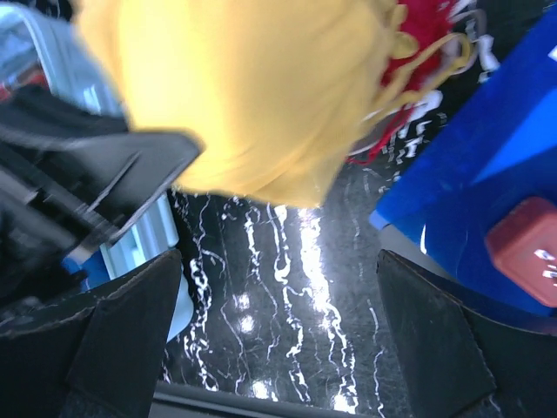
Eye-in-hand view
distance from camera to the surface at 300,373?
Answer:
0.429 m
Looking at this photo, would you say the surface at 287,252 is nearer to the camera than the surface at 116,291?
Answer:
Nope
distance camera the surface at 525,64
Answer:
0.270 m
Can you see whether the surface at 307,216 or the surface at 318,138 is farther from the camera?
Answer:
The surface at 307,216
